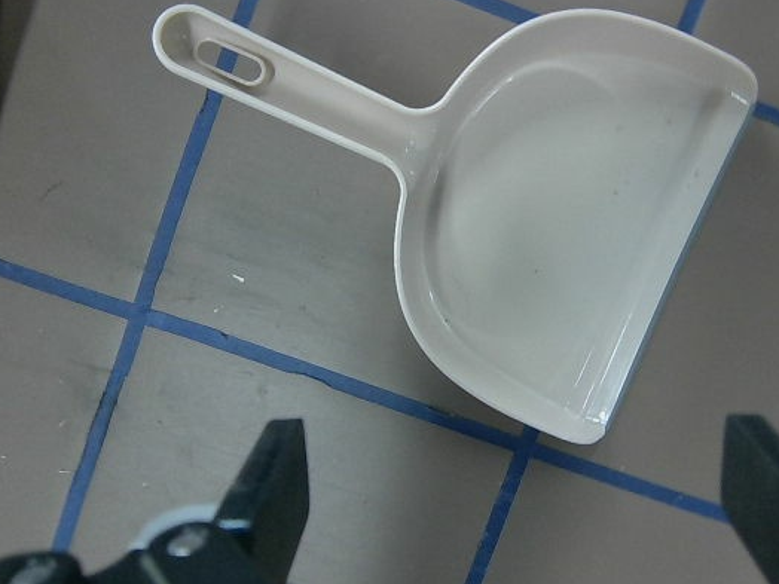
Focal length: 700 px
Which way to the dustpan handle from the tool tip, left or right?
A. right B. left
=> B
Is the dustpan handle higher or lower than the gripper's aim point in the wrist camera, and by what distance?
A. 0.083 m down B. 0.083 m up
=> B
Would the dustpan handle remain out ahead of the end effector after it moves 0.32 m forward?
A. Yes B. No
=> B
